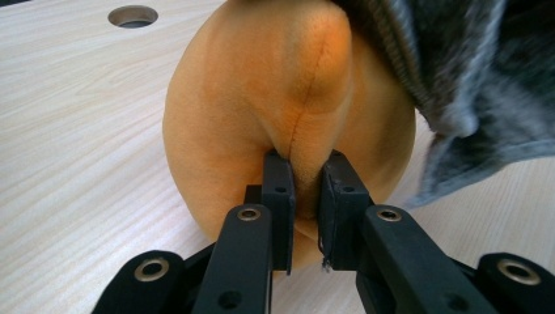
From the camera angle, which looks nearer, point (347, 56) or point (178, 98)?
point (347, 56)

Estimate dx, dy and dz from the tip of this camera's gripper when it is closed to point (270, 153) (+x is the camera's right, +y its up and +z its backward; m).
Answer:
(-0.012, 0.009, 0.019)

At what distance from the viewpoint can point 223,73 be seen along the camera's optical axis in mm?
85

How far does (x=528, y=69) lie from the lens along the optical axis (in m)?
0.085

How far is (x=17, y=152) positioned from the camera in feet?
0.606

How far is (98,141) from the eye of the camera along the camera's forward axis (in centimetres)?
19.7

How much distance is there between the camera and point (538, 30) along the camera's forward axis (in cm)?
8.1

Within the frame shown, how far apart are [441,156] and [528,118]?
0.026 m

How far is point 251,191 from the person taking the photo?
91 millimetres

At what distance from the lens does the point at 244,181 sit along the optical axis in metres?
0.101

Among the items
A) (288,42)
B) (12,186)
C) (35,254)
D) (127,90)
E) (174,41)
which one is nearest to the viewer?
(288,42)

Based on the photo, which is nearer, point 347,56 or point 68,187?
point 347,56

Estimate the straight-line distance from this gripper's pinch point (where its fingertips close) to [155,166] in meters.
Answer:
0.120

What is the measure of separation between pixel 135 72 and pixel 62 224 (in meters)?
0.142

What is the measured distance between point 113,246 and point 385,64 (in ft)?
0.533

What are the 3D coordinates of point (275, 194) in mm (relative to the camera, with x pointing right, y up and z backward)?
(-1, -10, -74)

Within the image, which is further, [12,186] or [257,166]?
[12,186]

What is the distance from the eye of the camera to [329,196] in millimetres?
80

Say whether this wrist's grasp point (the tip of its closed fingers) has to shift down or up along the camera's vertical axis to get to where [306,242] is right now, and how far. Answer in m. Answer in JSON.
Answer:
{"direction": "down", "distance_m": 0.024}

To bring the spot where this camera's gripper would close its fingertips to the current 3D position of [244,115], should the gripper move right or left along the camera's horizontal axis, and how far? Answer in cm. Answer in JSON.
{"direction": "left", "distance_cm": 2.0}

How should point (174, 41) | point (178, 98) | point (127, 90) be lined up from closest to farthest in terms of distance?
point (178, 98)
point (127, 90)
point (174, 41)

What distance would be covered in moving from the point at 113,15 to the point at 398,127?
334 mm

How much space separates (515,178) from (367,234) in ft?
0.749

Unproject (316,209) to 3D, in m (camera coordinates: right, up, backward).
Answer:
(0.013, -0.018, -0.095)

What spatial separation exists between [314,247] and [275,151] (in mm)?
43

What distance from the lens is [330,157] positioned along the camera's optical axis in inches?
3.68

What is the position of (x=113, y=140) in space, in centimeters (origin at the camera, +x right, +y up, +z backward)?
(-11.6, 1.2, -19.9)
